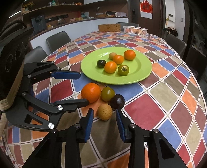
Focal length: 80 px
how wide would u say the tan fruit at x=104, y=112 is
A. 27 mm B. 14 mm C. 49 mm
A.
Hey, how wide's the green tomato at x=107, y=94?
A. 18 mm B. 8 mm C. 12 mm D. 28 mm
D.
